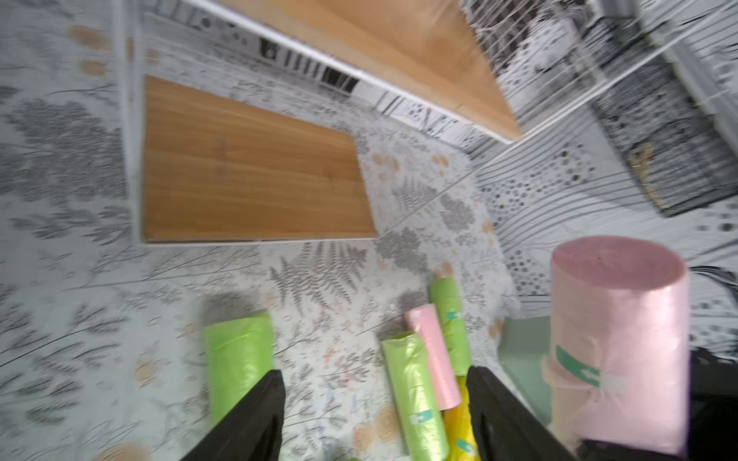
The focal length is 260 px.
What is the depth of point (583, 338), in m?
0.117
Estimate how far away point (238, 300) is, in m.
0.284
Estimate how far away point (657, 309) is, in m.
0.098
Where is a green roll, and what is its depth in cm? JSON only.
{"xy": [406, 354], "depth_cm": 34.0}
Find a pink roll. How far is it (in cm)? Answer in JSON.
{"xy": [421, 317], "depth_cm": 38.8}
